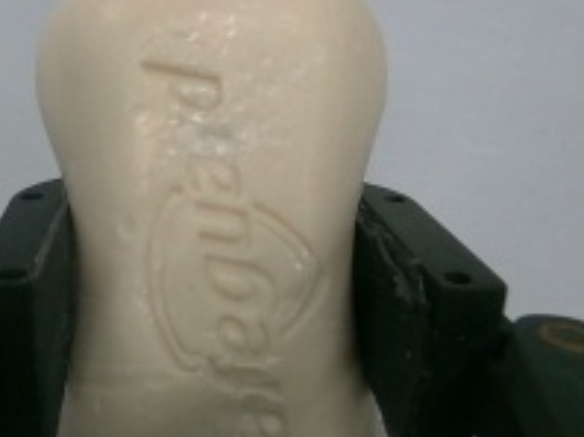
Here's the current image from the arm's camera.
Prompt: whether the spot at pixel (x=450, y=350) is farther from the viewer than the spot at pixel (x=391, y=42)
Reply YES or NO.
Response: NO

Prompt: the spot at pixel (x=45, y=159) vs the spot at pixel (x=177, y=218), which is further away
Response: The spot at pixel (x=45, y=159)

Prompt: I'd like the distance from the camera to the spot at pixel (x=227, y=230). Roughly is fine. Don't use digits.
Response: Eight centimetres

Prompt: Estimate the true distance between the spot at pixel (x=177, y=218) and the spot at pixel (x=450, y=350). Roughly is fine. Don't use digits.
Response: Three centimetres

